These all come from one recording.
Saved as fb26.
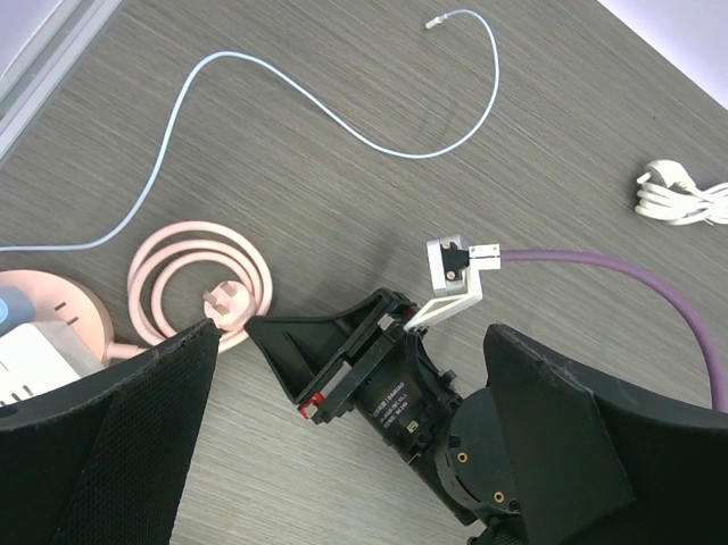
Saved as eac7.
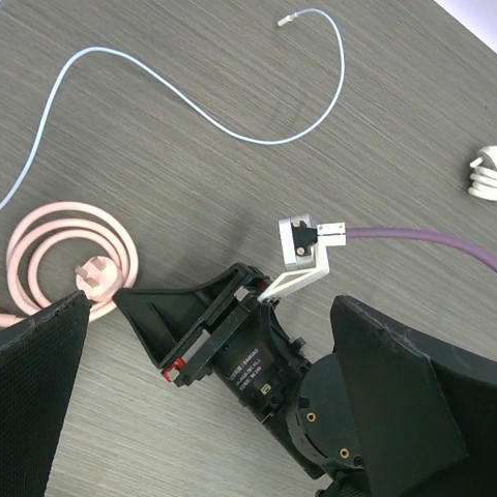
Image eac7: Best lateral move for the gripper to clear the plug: right.
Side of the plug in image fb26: left.
